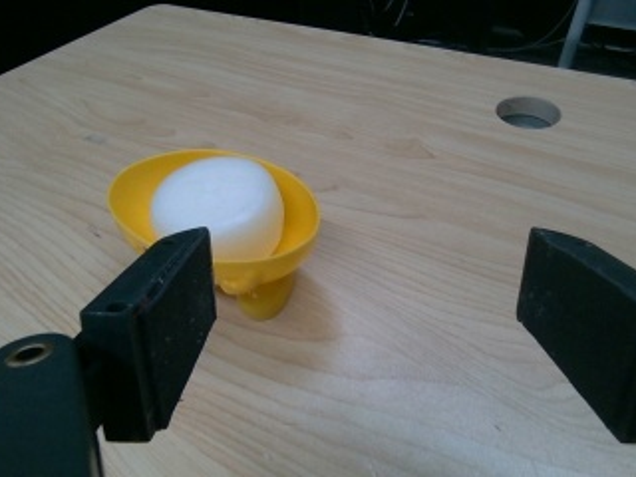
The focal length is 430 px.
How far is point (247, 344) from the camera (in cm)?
22.6
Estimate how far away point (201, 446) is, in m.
0.193
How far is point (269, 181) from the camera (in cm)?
22.3
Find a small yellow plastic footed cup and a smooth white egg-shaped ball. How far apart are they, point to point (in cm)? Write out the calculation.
Small yellow plastic footed cup: pixel (257, 281), depth: about 20.4 cm
Smooth white egg-shaped ball: pixel (219, 193), depth: about 21.2 cm
Offset in the image plane: about 4.7 cm
Depth offset = 21.2 - 20.4 = 0.8 cm
Distance = sqrt(offset in the image plane^2 + depth offset^2) = sqrt(4.7^2 + 0.8^2) = 4.8 cm
